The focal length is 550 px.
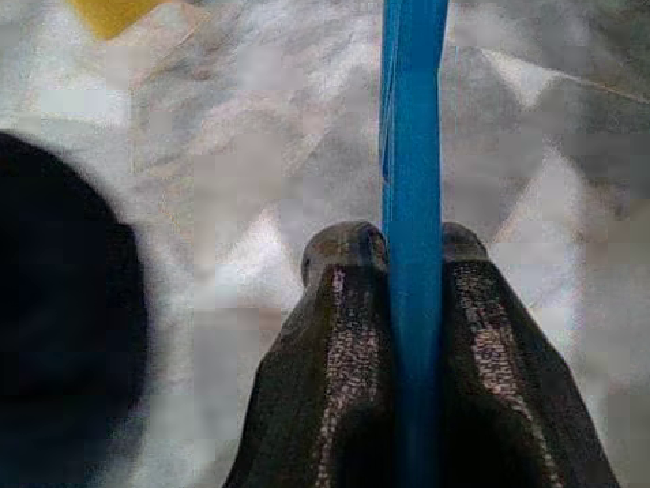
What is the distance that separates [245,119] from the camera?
878 millimetres

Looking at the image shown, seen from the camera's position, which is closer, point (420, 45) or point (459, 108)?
point (420, 45)

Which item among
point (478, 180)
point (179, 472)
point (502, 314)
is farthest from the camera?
point (478, 180)

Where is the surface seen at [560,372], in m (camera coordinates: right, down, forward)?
(0.027, 0.015, 0.061)

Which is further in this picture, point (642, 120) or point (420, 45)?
point (642, 120)

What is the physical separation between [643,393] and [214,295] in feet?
1.968

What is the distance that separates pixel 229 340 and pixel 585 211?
1.793 feet

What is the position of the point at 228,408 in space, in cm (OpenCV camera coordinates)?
(-11.9, 20.5, 70.3)

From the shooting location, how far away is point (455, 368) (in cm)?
6.2

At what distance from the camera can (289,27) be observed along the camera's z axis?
94.8 centimetres

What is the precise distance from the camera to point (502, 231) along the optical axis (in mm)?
790

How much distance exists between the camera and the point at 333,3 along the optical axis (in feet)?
3.175

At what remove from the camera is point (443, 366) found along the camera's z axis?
0.210ft

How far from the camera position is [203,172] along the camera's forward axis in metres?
0.845

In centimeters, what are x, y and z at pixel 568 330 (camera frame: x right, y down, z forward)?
(33.8, 12.0, 74.0)

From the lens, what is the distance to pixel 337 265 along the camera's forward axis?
75 millimetres

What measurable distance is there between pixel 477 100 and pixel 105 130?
58.8 centimetres

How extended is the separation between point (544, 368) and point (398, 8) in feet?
0.178

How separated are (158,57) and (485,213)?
23.20 inches

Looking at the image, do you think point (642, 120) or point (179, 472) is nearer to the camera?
point (179, 472)

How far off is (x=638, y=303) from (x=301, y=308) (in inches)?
32.18

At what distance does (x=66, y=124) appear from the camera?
88.2 centimetres

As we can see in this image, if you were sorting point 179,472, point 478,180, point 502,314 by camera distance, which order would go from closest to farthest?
point 502,314, point 179,472, point 478,180
